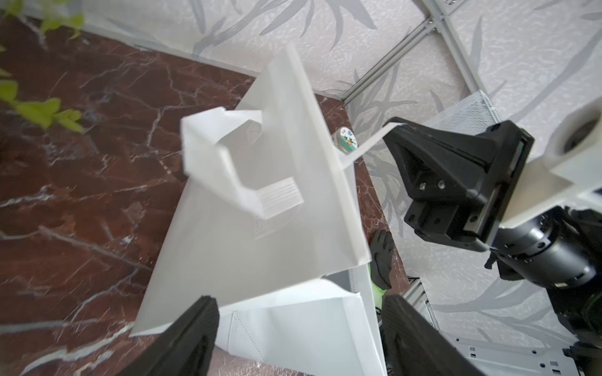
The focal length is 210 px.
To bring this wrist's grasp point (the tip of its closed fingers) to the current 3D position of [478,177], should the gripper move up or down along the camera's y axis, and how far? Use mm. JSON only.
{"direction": "up", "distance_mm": 57}

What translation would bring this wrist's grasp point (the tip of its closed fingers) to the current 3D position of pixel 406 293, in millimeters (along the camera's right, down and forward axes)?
(358, 284, 607)

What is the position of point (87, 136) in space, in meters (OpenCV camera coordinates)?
(-0.332, -0.074, 0.329)

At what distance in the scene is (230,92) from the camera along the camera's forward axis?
0.530 metres

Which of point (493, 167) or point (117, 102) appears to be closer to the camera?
point (493, 167)

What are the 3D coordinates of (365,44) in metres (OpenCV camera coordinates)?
(0.217, -0.436, 0.691)

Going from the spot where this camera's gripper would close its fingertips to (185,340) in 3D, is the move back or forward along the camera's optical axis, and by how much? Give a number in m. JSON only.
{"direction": "back", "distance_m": 0.024}

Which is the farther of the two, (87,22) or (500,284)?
(500,284)

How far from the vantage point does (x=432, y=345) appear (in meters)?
0.065

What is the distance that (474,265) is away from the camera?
25.73 inches

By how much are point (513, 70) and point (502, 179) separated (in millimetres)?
646

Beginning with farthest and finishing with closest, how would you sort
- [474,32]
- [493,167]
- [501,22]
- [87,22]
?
[474,32] → [501,22] → [87,22] → [493,167]

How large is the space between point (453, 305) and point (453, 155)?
0.782m

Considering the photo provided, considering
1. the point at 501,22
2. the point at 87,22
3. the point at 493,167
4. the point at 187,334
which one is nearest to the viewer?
the point at 187,334

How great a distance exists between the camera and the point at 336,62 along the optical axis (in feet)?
2.361

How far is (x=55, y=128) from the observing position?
1.014 feet

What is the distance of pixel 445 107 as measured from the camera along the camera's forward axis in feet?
2.220

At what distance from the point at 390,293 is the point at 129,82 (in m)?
0.817

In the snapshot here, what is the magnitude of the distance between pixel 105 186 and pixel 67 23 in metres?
0.286

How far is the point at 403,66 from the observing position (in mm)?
755

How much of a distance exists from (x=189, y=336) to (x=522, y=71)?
2.790ft

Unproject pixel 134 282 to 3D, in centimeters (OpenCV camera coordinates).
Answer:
(-24.0, 13.1, 30.6)

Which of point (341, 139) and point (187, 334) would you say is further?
point (341, 139)

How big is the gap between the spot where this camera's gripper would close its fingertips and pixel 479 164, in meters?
0.166

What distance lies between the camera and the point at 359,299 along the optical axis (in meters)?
0.170

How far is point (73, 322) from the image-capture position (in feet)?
0.854

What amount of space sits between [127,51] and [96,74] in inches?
3.20
